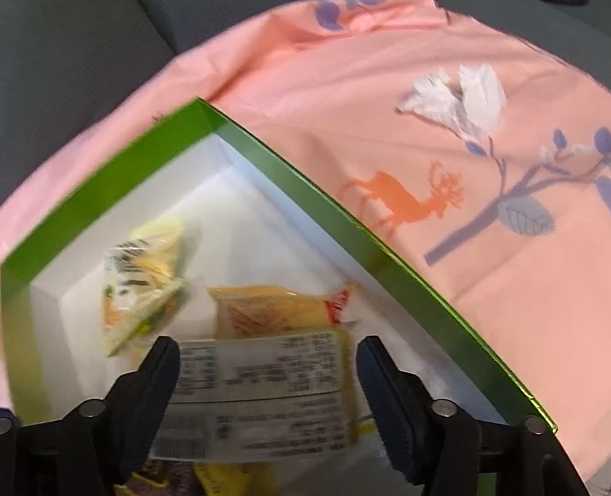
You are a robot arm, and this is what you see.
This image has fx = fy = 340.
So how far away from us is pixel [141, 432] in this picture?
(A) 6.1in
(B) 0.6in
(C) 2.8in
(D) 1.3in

(C) 2.8in

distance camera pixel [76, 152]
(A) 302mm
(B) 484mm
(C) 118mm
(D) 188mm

(A) 302mm

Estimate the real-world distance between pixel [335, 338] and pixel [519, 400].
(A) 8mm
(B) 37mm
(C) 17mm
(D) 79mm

(D) 79mm

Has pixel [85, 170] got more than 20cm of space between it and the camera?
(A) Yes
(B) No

(A) Yes

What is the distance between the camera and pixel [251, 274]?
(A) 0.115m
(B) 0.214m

(B) 0.214m

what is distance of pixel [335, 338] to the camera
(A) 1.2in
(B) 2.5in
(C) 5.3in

(C) 5.3in

